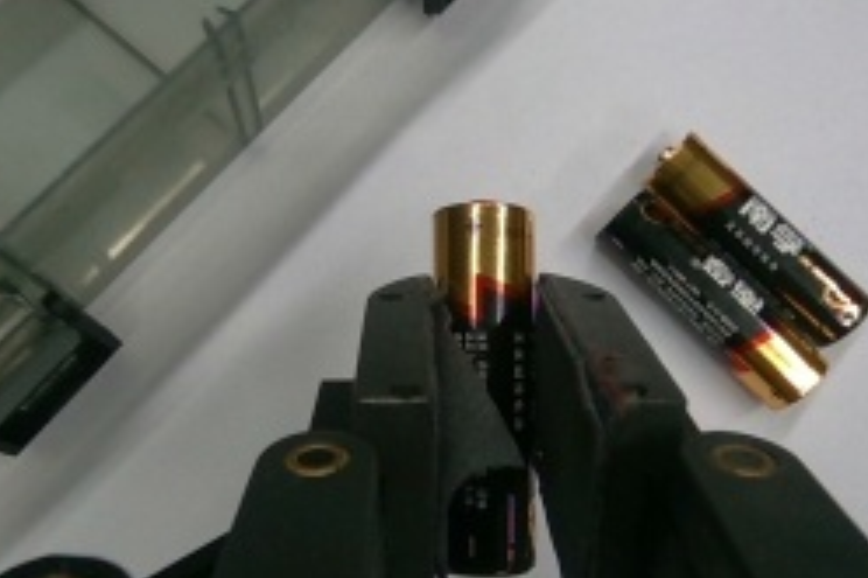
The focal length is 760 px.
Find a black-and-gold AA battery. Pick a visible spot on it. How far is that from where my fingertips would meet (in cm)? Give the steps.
Where the fingertips would meet: at (479, 349), depth ≈ 11.2 cm
Black-and-gold AA battery: at (722, 208), depth ≈ 14.5 cm
Forward = object depth − fingertip depth = 14.5 − 11.2 = 3.3 cm
Right of the fingertips ≈ 5.0 cm
Down from the fingertips ≈ -2.5 cm
Straight-line distance = √(forward² + right² + down²) = √(3.3² + 5.0² + (-2.5)²) = 6.5 cm
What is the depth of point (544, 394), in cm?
8.5
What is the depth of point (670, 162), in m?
0.148
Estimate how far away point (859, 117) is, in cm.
16.7
